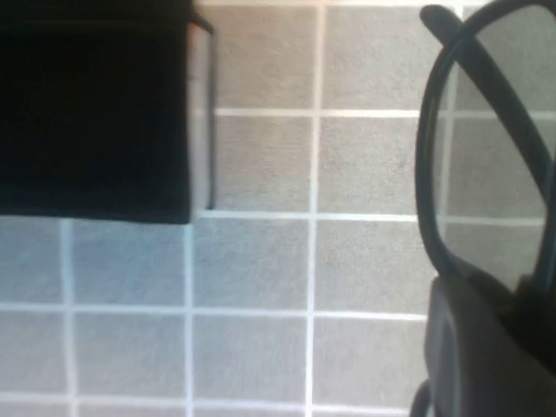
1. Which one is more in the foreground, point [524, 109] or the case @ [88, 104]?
the case @ [88, 104]
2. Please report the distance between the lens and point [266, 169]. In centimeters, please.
21.4 centimeters
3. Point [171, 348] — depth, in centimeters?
22.5 centimeters
